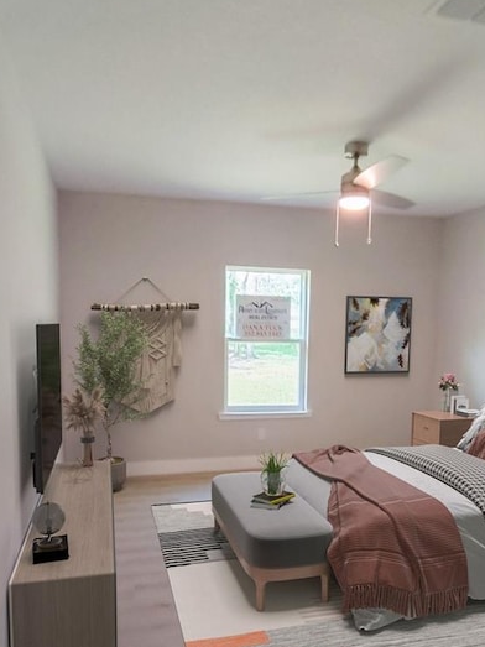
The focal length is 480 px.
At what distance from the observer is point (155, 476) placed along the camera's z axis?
4632 mm

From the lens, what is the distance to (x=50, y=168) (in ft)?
12.5

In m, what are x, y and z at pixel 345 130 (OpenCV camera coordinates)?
(0.63, -1.15, 3.05)

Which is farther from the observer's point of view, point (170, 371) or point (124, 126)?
point (170, 371)

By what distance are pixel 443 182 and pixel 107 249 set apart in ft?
9.95

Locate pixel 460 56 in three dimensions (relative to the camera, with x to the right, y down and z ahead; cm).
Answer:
(96, -116, 225)

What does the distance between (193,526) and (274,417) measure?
71.3 inches

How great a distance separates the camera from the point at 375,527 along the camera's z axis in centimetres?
239

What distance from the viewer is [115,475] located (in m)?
4.20

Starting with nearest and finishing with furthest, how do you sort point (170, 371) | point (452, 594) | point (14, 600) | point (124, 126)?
1. point (14, 600)
2. point (452, 594)
3. point (124, 126)
4. point (170, 371)

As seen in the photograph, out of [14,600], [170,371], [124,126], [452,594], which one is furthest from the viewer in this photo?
[170,371]

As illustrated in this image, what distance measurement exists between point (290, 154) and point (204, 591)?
2.88 m

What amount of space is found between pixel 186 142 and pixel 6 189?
1440mm

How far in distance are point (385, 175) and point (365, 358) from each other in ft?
8.94

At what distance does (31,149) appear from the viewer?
9.53 feet

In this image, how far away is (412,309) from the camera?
5.48m

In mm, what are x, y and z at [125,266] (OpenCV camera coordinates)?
(-1123, -523, 4661)

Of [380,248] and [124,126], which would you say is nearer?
[124,126]

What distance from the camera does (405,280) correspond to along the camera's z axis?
5.43 meters

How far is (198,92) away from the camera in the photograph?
255cm

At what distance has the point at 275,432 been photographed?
504 cm

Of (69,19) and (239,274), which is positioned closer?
(69,19)

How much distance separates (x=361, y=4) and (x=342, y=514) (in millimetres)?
2312
